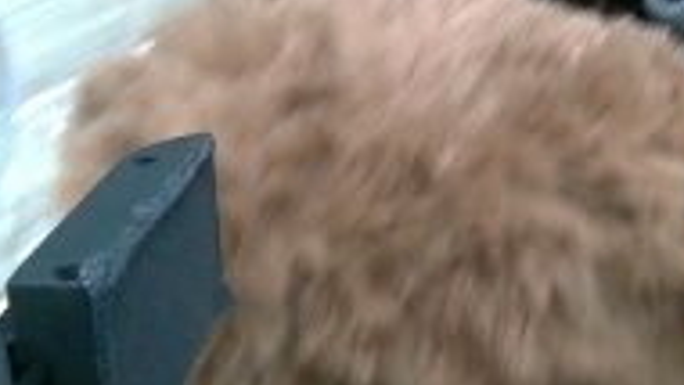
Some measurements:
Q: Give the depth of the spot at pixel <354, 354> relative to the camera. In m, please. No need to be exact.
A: Close to 0.10 m.
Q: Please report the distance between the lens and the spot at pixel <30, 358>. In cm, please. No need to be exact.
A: Roughly 7 cm.
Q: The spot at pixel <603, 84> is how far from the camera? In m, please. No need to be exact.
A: The spot at pixel <603, 84> sits about 0.12 m away.
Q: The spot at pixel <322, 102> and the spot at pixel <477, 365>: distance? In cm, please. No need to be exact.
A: I'd say 5 cm.
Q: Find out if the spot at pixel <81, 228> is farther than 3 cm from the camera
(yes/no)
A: Yes.
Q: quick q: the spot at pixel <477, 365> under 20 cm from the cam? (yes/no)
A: Yes.
